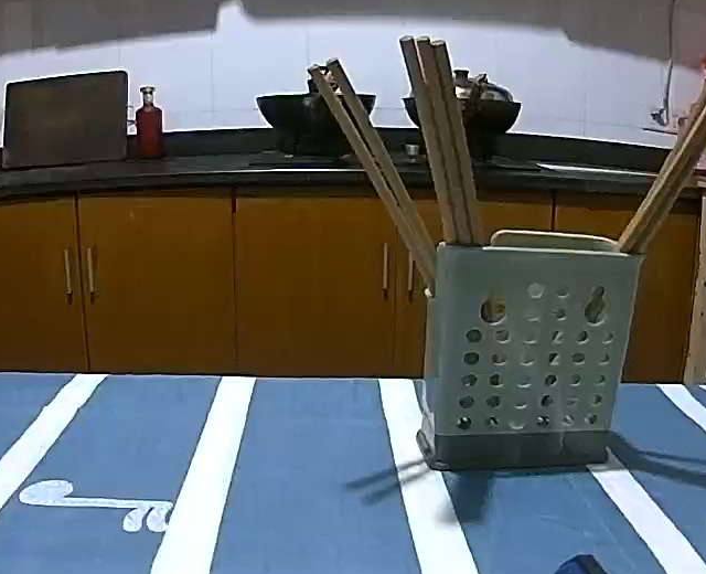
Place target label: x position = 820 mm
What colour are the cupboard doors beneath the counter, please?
The cupboard doors are orange-brown.

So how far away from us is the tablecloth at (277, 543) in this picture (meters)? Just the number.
0.33

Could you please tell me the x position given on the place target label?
820 mm

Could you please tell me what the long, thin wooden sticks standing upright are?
They look like chopsticks.

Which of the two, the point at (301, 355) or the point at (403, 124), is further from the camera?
point at (403, 124)

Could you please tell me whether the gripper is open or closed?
I can't tell, because the gripper's jaws aren't clearly visible in this photo.

